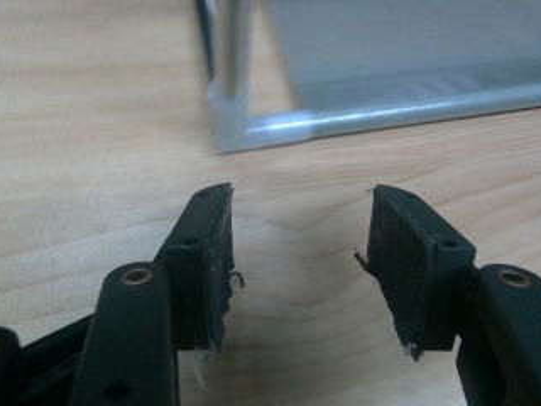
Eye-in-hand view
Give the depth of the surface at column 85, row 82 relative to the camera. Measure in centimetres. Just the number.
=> 15
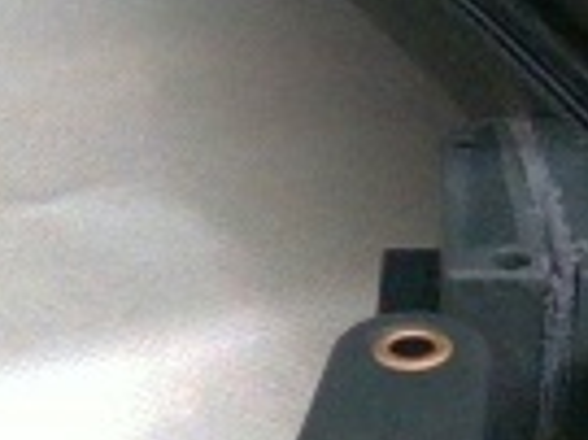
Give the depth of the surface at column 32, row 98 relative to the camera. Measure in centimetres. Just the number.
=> 17
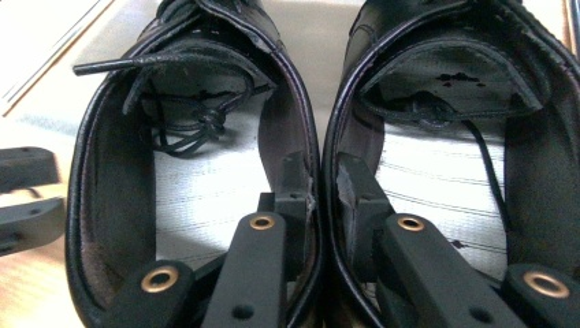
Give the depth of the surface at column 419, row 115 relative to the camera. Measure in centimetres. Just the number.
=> 19
